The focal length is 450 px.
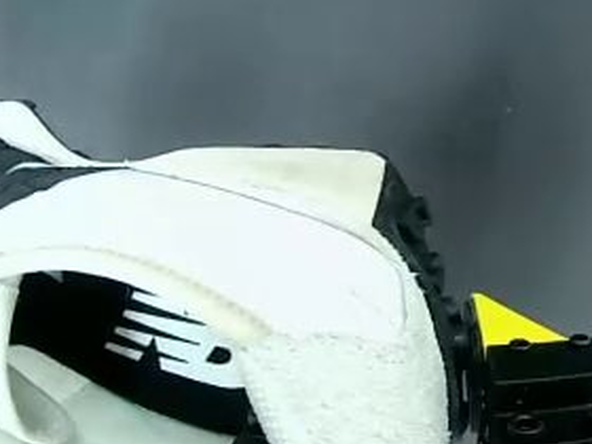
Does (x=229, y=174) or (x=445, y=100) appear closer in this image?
(x=229, y=174)

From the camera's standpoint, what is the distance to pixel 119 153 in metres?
0.41

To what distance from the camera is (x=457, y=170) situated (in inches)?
12.62

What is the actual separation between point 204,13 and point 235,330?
0.34 metres

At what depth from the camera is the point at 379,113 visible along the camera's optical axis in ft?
1.08

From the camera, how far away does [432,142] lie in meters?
0.32

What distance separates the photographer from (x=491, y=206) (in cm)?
31.9

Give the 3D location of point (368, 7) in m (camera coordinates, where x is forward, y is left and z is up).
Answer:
(0.312, -0.051, 0.164)

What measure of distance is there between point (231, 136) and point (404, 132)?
14.5cm

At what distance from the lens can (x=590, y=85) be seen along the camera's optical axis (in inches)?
10.71

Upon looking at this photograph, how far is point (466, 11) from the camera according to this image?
289 mm

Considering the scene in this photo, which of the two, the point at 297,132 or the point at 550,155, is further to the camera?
the point at 297,132

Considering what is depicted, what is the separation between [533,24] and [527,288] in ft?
0.70

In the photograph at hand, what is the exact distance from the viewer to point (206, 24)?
35.7cm

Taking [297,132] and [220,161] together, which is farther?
[297,132]

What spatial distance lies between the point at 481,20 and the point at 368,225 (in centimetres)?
26.7

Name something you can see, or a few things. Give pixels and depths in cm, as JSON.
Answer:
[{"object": "white shoe", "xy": [185, 212], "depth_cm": 9.0}]

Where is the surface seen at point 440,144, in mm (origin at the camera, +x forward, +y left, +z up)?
(320, -108, 57)
